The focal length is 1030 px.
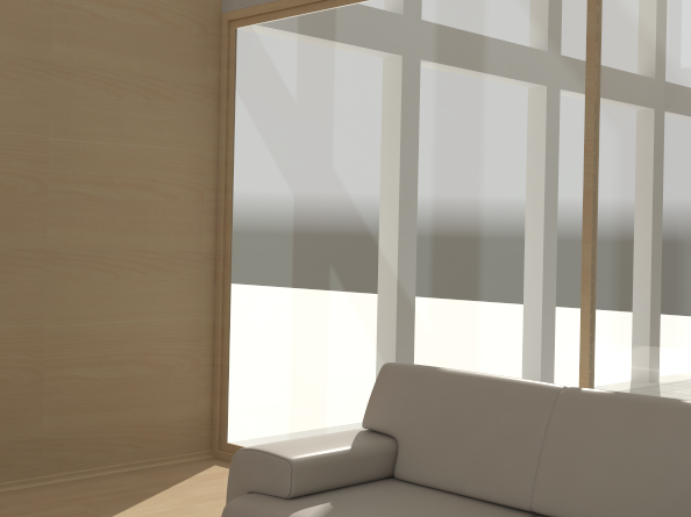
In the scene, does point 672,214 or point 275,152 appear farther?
point 275,152

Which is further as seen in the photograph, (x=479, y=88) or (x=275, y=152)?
(x=275, y=152)

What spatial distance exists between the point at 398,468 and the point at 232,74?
10.4 ft

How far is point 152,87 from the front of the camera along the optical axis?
5975 millimetres

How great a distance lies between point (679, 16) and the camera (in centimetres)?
406

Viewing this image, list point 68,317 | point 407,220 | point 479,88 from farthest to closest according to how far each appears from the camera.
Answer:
point 68,317
point 407,220
point 479,88

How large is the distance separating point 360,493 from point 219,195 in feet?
9.76

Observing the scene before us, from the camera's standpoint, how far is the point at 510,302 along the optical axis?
472cm

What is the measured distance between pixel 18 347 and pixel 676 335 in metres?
3.33

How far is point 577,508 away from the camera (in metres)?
3.30

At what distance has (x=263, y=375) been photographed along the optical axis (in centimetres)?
602

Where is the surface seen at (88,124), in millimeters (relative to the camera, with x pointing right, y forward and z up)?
(-1401, 5707, 733)

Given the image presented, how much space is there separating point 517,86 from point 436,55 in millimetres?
538

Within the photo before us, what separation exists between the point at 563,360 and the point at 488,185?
0.90 metres

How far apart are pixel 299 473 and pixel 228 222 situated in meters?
2.88

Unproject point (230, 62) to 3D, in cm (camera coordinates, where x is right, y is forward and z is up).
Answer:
(-69, 626, 119)

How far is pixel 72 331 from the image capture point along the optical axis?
568 centimetres

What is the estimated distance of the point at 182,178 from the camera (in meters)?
6.13

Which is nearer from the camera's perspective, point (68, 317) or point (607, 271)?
point (607, 271)

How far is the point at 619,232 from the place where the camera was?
4265 mm

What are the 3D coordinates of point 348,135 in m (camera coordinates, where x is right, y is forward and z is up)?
(0.02, 5.51, 0.66)

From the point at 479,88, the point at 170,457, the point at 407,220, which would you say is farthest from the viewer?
the point at 170,457

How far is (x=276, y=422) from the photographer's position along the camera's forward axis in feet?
19.5
